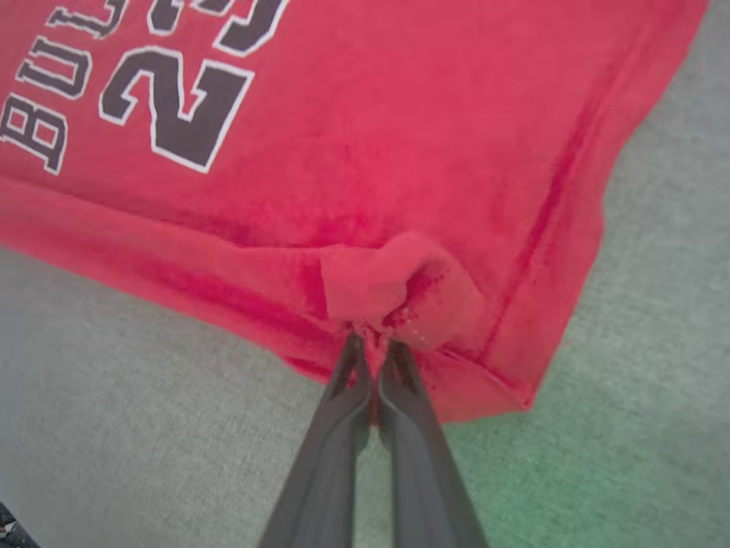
the spot at pixel (x=351, y=23) depth estimate (inches) = 5.6
the spot at pixel (x=545, y=213) depth estimate (inches) = 4.4
the spot at pixel (x=425, y=180) depth estimate (inches) = 4.9
the spot at pixel (x=696, y=169) depth estimate (inches) = 4.6
the spot at pixel (x=457, y=92) depth estimate (inches) = 5.0
the spot at pixel (x=613, y=410) depth estimate (inches) = 4.2
the spot at pixel (x=102, y=253) depth (inches) = 6.3
the spot at pixel (x=351, y=23) distance from the spot at pixel (x=696, y=169) (inches) = 5.1
